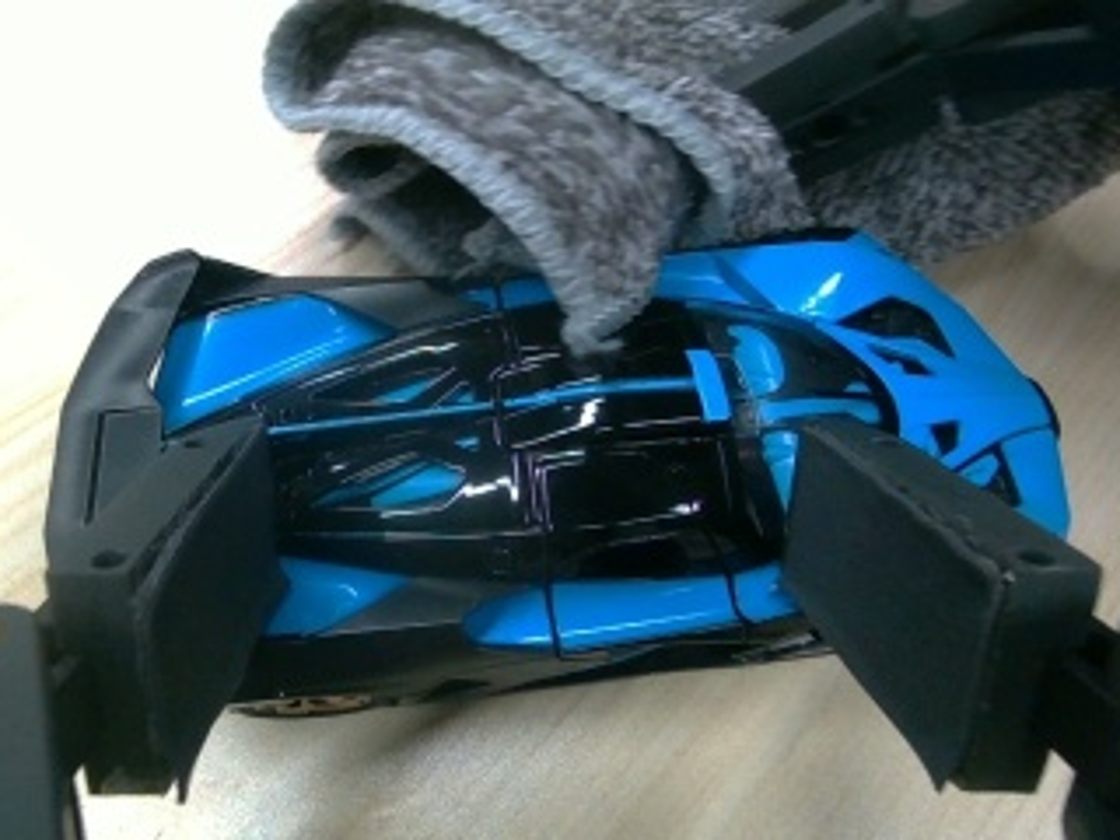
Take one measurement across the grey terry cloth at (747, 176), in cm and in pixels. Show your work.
Physical size ≈ 13.5 cm
Endpoints: (327, 176), (1104, 176)
Apparent size = 1104 − 327 = 777 px
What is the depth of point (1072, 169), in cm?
12.8
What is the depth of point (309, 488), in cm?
10.3
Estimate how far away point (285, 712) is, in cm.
11.0
